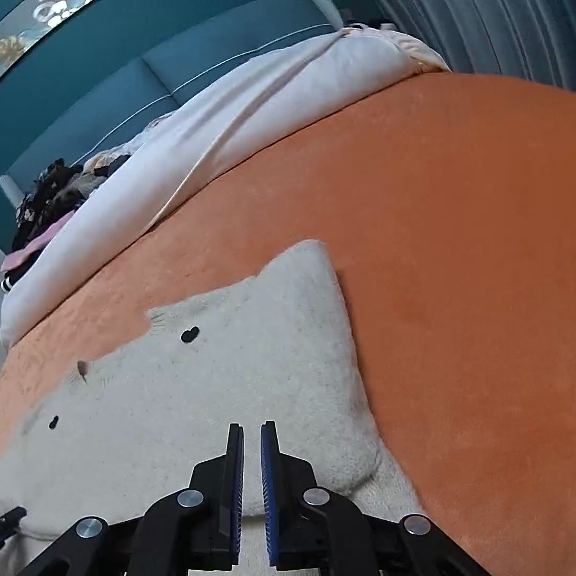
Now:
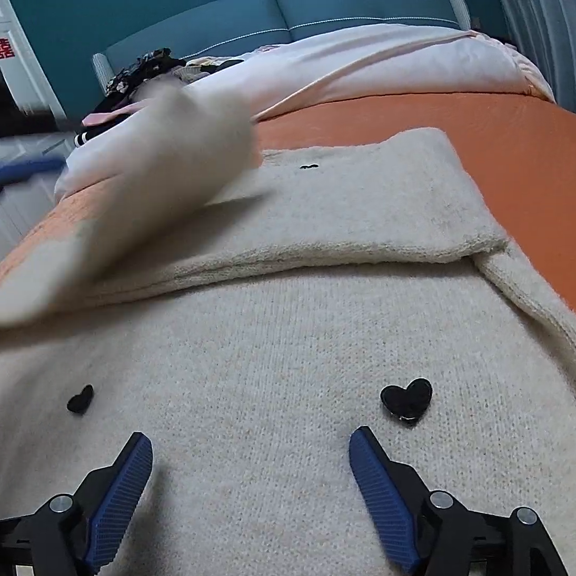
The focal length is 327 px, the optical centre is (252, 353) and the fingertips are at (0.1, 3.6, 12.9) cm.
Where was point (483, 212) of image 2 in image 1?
[343, 435]
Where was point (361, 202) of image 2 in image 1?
[225, 420]
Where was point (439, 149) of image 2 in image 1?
[304, 297]
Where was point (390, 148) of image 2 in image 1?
[259, 296]
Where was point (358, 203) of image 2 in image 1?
[223, 423]
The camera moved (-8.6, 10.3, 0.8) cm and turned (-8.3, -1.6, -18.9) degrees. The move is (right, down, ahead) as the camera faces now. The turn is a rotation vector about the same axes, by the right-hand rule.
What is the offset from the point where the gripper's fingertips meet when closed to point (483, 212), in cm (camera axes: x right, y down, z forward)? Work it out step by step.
In image 1: (343, 435)
Lens distortion: too large to triangulate
Estimated depth ≈ 14.0 cm
Right of the camera ≈ 13.3 cm
Down from the camera ≈ -8.1 cm
Offset = (right, down, depth) - fingertips = (13.3, -8.1, 14.0) - (0.1, 3.6, 12.9) = (13.2, -11.7, 1.1) cm
Between the fingers? no
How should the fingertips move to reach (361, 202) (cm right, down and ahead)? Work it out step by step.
In image 1: (225, 420)
Lens distortion: too large to triangulate
Estimated depth ≈ 18.5 cm
Right of the camera ≈ 7.0 cm
Down from the camera ≈ -9.7 cm
Offset = (right, down, depth) - fingertips = (7.0, -9.7, 18.5) - (0.1, 3.6, 12.9) = (6.9, -13.3, 5.6) cm
Between the fingers? no
